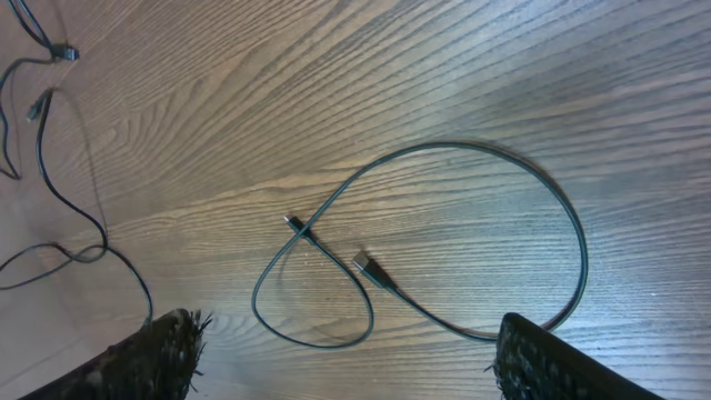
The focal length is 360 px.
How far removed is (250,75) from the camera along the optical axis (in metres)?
0.333

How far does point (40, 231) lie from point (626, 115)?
2.983 ft

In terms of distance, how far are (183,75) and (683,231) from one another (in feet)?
1.427

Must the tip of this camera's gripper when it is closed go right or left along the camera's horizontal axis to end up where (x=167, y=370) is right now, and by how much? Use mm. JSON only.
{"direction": "left", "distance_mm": 39}

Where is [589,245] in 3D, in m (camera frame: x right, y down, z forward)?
(0.166, 0.033, 0.250)

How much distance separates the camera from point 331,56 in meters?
0.289

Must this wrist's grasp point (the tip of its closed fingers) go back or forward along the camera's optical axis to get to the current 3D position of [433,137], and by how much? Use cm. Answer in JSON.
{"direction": "forward", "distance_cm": 17.9}

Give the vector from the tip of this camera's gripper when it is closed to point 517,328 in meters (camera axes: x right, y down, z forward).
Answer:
(0.039, -0.004, -0.011)

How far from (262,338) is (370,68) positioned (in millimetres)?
365

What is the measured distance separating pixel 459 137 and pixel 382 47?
3.47 inches

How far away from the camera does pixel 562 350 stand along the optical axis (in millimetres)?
71

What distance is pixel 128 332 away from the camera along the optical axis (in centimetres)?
66.6

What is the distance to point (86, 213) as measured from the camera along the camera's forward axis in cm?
57.8

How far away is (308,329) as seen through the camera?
0.421 metres

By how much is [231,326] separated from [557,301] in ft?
1.315

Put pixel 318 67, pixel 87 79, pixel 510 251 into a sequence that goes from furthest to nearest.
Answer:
pixel 87 79
pixel 318 67
pixel 510 251

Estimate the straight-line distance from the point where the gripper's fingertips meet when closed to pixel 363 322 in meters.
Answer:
0.297

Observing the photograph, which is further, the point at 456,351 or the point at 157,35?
the point at 157,35

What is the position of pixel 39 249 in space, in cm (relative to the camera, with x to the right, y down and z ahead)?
(-63.2, 10.4, 72.2)

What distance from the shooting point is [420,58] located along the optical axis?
0.849 feet

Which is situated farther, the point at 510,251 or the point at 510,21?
the point at 510,251

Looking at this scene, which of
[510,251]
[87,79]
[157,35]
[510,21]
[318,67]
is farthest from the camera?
[87,79]

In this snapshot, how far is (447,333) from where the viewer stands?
33.2 cm

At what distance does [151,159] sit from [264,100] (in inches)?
8.10

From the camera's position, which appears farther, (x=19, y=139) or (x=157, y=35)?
(x=19, y=139)

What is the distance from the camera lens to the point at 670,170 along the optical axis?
0.215 m

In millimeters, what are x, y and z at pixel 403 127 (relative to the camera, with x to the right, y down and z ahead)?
(40, -56, 283)
